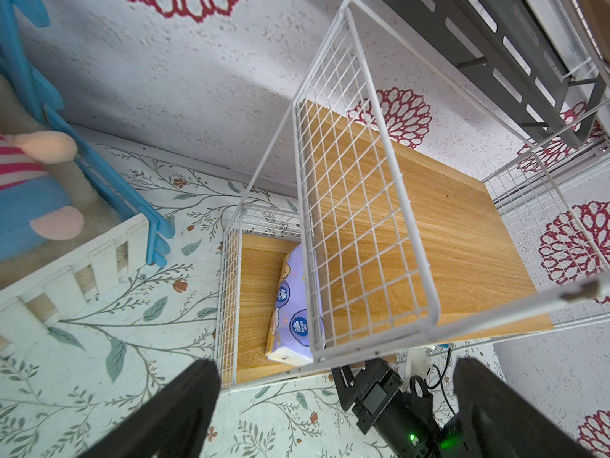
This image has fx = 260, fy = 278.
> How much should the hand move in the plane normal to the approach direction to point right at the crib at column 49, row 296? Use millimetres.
238 left, then 53 down
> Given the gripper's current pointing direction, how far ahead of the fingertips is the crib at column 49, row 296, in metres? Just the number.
0.098
